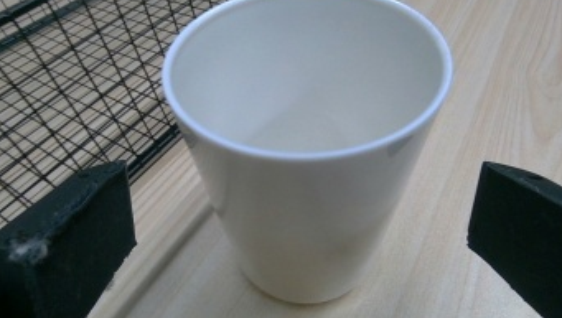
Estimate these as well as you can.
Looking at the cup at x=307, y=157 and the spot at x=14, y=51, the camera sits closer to the cup at x=307, y=157.
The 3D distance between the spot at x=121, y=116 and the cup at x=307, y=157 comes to 18.9 cm.
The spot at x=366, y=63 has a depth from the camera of 12.2 cm.
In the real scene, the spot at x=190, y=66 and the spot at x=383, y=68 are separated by 6.2 cm, point to point.
